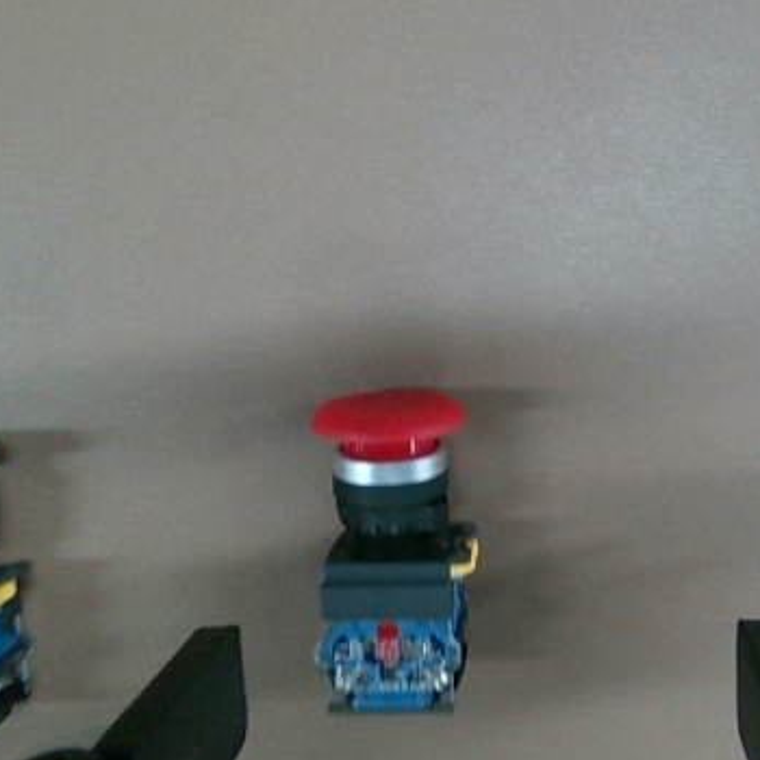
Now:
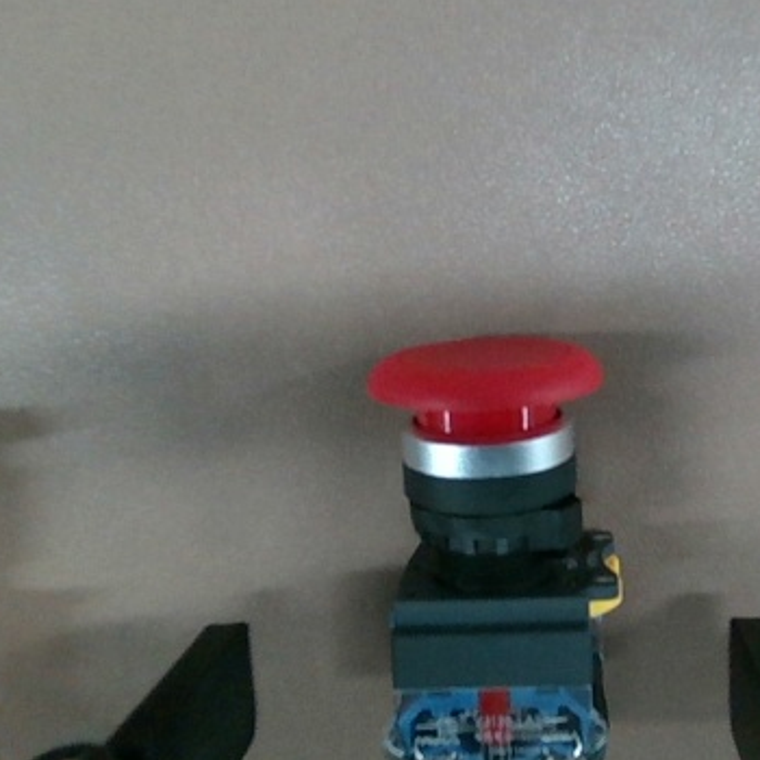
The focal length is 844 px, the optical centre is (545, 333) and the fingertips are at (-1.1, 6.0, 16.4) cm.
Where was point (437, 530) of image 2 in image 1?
[353, 518]
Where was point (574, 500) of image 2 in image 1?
[443, 500]
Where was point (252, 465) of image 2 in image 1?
[230, 472]
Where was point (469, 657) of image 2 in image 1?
[372, 601]
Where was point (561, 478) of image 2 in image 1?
[436, 486]
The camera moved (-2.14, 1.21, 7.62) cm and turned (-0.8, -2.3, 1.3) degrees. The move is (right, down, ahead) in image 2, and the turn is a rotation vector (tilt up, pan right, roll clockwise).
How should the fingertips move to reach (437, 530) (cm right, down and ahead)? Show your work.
In image 1: (353, 518)
Lens distortion: small
Without the rotation = (353, 518) rotated by (0.8, 2.3, -1.3) degrees = (393, 508)
Shift in x = 393 − 437 = -44 px
Pixels from centre = 393 − 545 = -152 px
Depth = (focal length × move right − pixels from centre × move ahead) / shift = (844 × (-2.14) − (-152) × 7.62) / (-44) = (-1806.16 − (-1158.24)) / (-44) = -647.92 / (-44) = 14.7 cm
Right of the camera = (x − centre x) × depth / focal length = (437 − 545) × 14.7 / 844 = -1.9 cm
Down from the camera = (y − centre y) × depth / focal length = (530 − 333) × 14.7 / 844 = 3.4 cm
From the fingertips = (right, down, depth) − fingertips = (-1.9, 3.4, 14.7) − (-1.1, 6.0, 16.4) = (-0.8, -2.6, -1.7) cm
Would the fingertips close on that exact spot? no
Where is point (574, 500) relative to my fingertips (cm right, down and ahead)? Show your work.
In image 1: (443, 500)
Lens distortion: small
Without the rotation = (443, 500) rotated by (0.8, 2.3, -1.3) degrees = (481, 489)
Shift in x = 481 − 574 = -93 px
Pixels from centre = 481 − 545 = -64 px
Depth = (focal length × move right − pixels from centre × move ahead) / shift = (844 × (-2.14) − (-64) × 7.62) / (-93) = (-1806.16 − (-487.68)) / (-93) = -1318.48 / (-93) = 14.2 cm
Right of the camera = (x − centre x) × depth / focal length = (574 − 545) × 14.2 / 844 = 0.5 cm
Down from the camera = (y − centre y) × depth / focal length = (500 − 333) × 14.2 / 844 = 2.8 cm
From the fingertips = (right, down, depth) − fingertips = (0.5, 2.8, 14.2) − (-1.1, 6.0, 16.4) = (1.6, -3.2, -2.2) cm
Would the fingertips close on that exact spot? no
